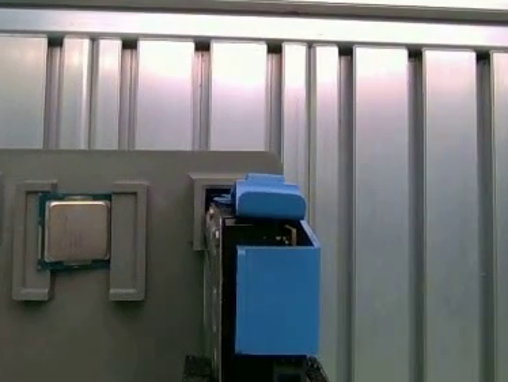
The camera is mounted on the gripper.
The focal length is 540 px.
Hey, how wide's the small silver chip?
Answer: About 1.2 in.
